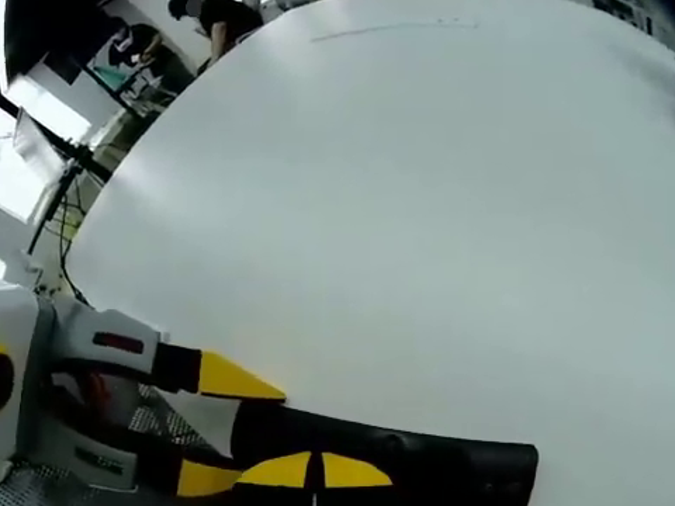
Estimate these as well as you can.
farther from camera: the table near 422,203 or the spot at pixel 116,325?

The table near 422,203 sits farther back.

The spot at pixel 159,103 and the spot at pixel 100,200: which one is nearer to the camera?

Closer: the spot at pixel 100,200

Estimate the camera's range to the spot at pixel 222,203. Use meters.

Looks like 0.270 metres.

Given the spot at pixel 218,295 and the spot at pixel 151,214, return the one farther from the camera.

The spot at pixel 151,214 is the more distant one.

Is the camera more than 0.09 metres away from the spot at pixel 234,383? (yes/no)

Yes

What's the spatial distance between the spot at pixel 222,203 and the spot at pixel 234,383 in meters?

The distance is about 0.193 metres.

